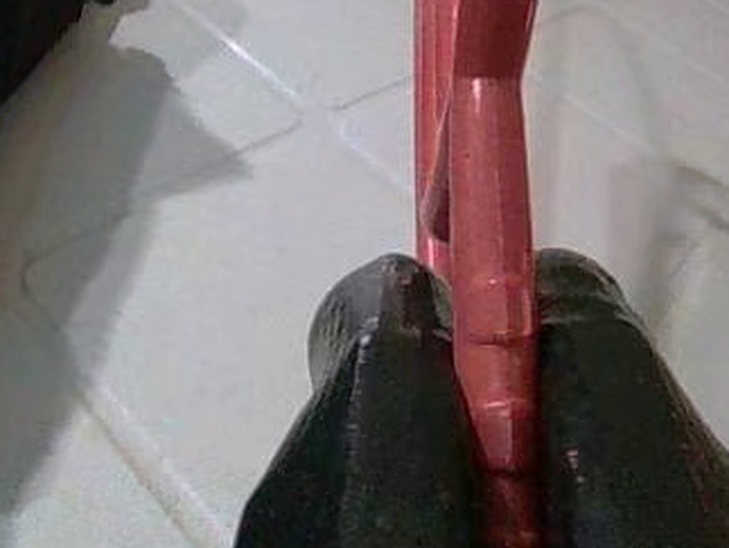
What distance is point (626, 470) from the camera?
0.201ft

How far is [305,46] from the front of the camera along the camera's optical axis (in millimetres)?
295

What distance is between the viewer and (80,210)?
0.201 metres

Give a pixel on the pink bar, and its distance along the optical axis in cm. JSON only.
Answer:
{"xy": [484, 37], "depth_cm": 7.9}

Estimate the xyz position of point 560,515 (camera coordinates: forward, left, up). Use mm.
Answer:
(62, -13, -16)

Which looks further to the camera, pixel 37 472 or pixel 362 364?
pixel 37 472

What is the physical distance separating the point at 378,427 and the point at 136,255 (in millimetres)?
141

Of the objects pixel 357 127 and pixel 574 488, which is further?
pixel 357 127

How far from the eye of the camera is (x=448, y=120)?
0.084m

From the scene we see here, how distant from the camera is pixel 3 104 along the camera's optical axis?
0.222m

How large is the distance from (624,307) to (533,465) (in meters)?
0.018

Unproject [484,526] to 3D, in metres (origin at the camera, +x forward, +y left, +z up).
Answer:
(0.065, -0.008, -0.018)

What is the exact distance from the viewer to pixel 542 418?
69mm

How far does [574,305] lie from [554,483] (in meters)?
0.017

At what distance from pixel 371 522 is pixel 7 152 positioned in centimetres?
17.6

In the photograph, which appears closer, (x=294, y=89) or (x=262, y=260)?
(x=262, y=260)

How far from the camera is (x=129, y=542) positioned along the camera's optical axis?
0.474 feet

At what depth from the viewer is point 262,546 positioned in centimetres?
6.2
